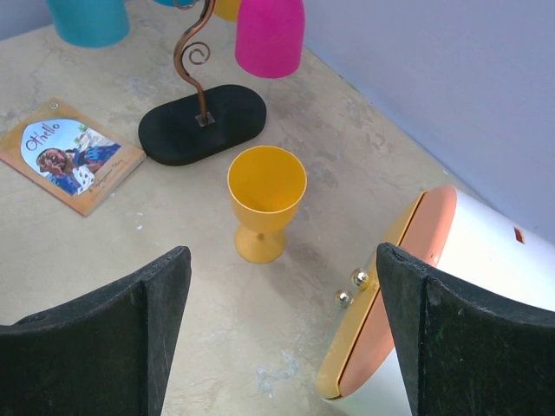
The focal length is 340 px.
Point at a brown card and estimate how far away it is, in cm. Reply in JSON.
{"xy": [58, 147], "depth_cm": 52.6}
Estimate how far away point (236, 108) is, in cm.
58.7
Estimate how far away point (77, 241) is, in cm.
46.9
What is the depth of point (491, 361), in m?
0.067
